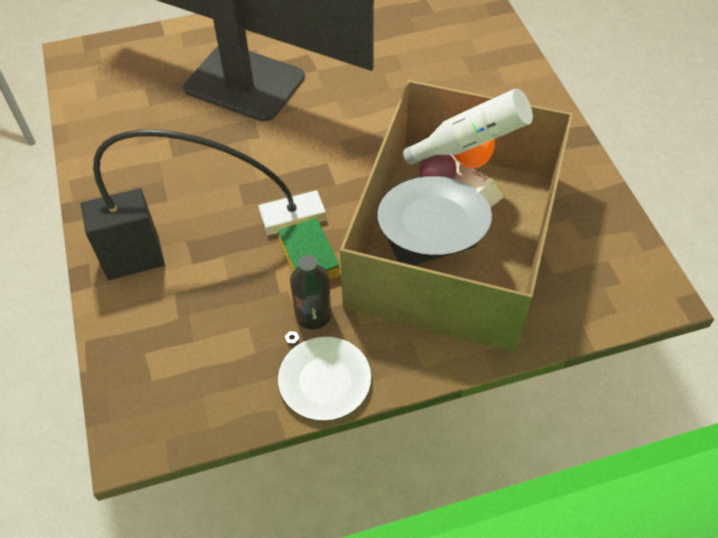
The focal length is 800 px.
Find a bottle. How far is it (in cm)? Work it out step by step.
Pixel: (475, 126)
Opposite edges: (404, 158), (528, 103)
Apparent span = √((528 - 404)² + (158 - 103)²) = 136 px
Real span ≈ 23.6 cm
Distance = focal length · real span / apparent span = 800 · 23.6 / 136 = 138.8 cm
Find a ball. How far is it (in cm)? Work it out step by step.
Pixel: (438, 166)
Opposite edges: (419, 164), (456, 167)
Apparent span = √((456 - 419)² + (167 - 164)²) = 37 px
Real span ≈ 6.4 cm
Distance = focal length · real span / apparent span = 800 · 6.4 / 37 = 138.4 cm
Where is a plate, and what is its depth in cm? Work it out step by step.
Pixel: (434, 215)
Opposite edges: (378, 215), (491, 215)
Apparent span = 491 - 378 = 113 px
Real span ≈ 18.6 cm
Distance = focal length · real span / apparent span = 800 · 18.6 / 113 = 131.7 cm
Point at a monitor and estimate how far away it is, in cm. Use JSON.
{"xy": [282, 22], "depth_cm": 151.3}
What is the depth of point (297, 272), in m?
1.271
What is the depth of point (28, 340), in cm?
229.7
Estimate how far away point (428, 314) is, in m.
1.316
